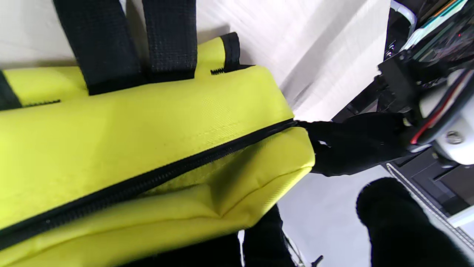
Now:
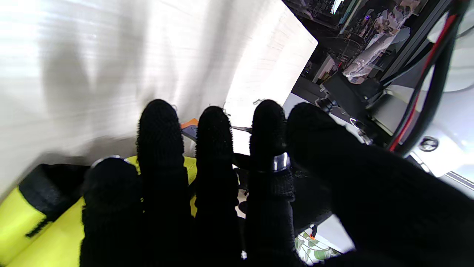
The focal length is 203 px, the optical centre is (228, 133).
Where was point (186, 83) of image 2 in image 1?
[302, 21]
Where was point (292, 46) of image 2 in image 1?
[367, 56]
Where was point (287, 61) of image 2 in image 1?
[356, 70]
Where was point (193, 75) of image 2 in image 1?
[310, 16]
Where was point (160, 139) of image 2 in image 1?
moved
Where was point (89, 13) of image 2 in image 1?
out of view
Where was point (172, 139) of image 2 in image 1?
moved
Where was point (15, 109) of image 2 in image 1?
out of view
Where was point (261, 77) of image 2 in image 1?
[334, 69]
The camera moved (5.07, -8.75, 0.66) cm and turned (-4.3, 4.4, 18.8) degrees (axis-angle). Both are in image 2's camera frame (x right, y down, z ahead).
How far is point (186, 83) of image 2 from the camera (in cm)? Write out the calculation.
In image 1: (302, 21)
Lens distortion: small
Without the rotation = (302, 21) rotated by (4.3, -4.4, -18.8) degrees = (245, -14)
Disparity in y = -14 − 83 = -97 px
Pixels from centre = -14 − 133 = -147 px
Depth = (focal length × move down − pixels from centre × move ahead) ÷ disparity = (203 × (-8.75) − (-147) × 0.66) ÷ (-97) = (-1776.25 − (-97.02)) ÷ (-97) = -1679.23 ÷ (-97) = 17.3 cm
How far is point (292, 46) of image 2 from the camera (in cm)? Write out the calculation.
In image 1: (367, 56)
Lens distortion: small
Without the rotation = (367, 56) rotated by (4.3, -4.4, -18.8) degrees = (316, 3)
Disparity in y = 3 − 46 = -43 px
Pixels from centre = 3 − 133 = -130 px
Depth = (focal length × move down − pixels from centre × move ahead) ÷ disparity = (203 × (-8.75) − (-130) × 0.66) ÷ (-43) = (-1776.25 − (-85.8)) ÷ (-43) = -1690.45 ÷ (-43) = 39.3 cm
